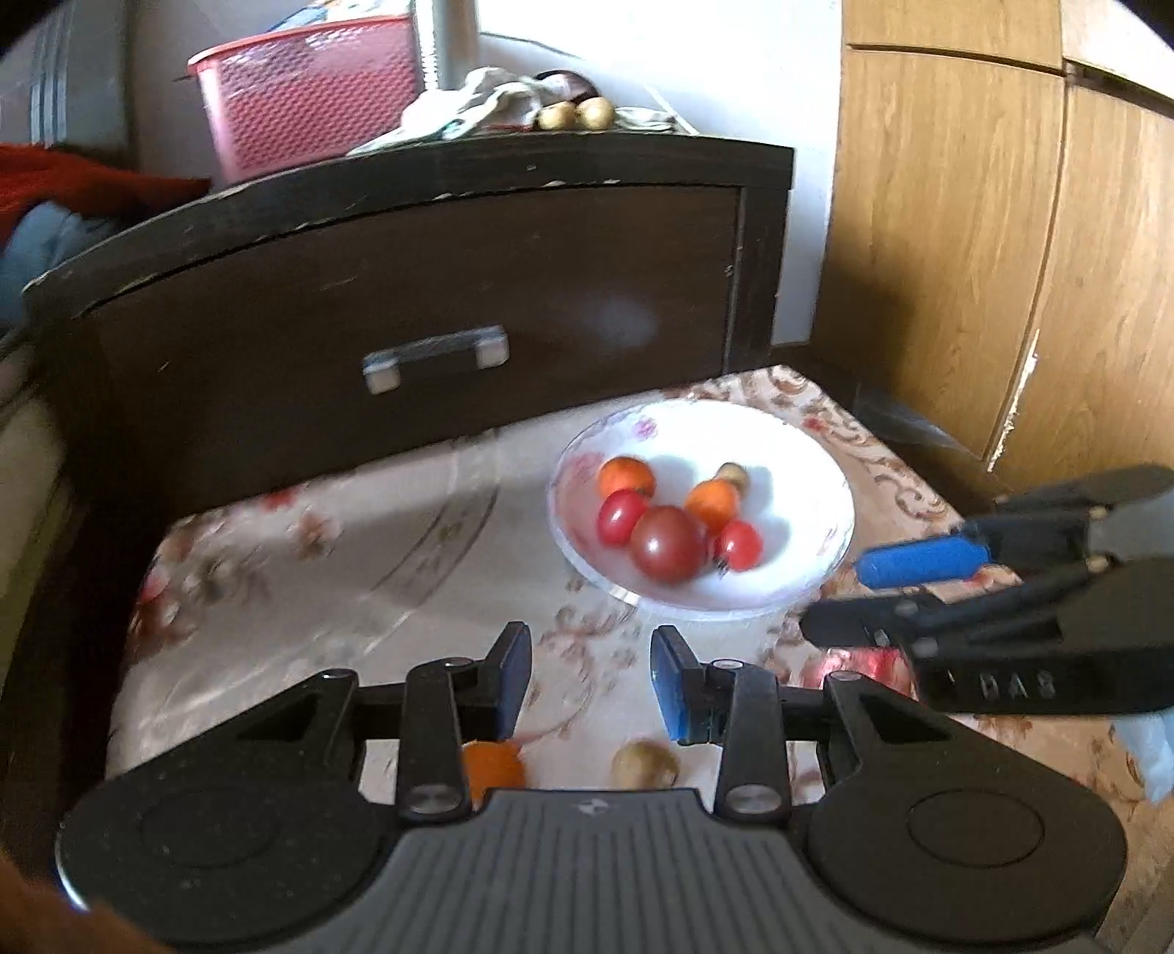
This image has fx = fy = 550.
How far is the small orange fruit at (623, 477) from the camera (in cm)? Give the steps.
Real size: about 3.4 cm
Edges: (597, 477), (654, 477)
Size in pixels = 654 - 597 = 57 px
Distance = focal length * real size / size in pixels = 550 * 3.4 / 57 = 32.8 cm
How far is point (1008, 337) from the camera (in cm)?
55.7
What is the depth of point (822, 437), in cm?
40.1
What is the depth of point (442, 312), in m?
0.323
